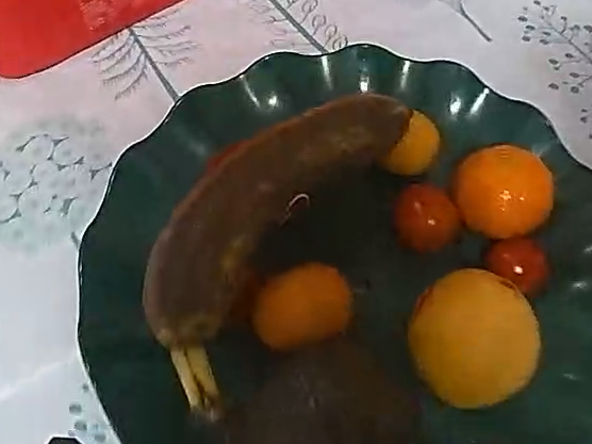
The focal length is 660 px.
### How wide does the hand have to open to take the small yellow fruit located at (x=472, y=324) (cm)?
5.0 cm

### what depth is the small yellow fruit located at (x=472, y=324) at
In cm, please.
23.1 cm

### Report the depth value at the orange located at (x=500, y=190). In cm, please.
26.5 cm

